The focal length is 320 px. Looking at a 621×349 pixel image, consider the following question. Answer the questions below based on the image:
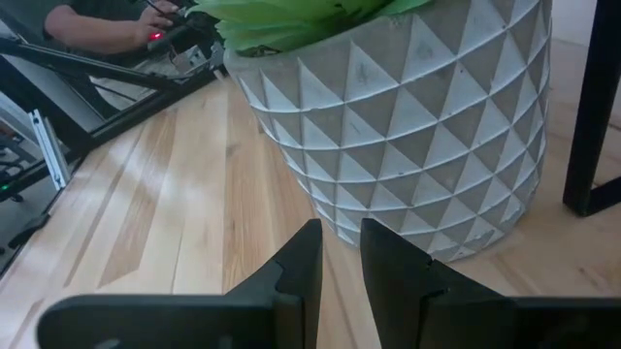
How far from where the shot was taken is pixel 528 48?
0.099 m

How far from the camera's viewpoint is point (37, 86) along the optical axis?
55.0 centimetres

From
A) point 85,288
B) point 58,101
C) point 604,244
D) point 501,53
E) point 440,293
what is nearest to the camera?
point 440,293

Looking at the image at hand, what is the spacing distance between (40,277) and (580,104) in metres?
0.476

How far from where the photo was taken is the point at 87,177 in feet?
1.682

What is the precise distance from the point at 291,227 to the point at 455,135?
14.8cm

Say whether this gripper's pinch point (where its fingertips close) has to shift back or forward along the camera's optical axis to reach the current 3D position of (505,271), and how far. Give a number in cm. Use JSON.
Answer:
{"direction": "forward", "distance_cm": 3.8}

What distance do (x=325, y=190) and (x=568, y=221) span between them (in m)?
0.119

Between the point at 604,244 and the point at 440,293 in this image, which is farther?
the point at 604,244

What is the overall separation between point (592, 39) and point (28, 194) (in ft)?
2.645

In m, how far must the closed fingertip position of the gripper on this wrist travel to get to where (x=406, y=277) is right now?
0.043

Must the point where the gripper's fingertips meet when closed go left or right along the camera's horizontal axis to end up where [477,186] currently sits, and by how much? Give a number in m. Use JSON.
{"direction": "right", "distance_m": 0.054}

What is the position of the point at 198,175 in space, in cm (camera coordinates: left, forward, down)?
(12.5, 34.9, 0.0)

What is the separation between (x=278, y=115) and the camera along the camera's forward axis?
116 mm

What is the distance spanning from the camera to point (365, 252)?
9.8cm

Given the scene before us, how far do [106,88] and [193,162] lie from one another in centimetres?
35.3

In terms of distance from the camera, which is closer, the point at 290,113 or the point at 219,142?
the point at 290,113

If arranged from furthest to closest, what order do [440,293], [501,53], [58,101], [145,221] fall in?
[58,101] → [145,221] → [501,53] → [440,293]

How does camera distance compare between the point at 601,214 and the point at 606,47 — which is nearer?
the point at 606,47

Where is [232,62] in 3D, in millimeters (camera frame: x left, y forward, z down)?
(29, 114, -41)

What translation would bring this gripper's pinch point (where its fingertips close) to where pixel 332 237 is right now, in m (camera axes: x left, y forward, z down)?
(-0.003, 0.097, 0.021)

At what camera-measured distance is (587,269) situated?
0.439 ft

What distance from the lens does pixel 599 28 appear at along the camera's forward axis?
103mm

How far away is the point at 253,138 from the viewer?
355mm

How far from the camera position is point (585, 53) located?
8.82 inches

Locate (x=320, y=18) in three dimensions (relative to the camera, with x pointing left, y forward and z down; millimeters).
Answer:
(-3, 91, -45)

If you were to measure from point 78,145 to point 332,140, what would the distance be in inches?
26.24
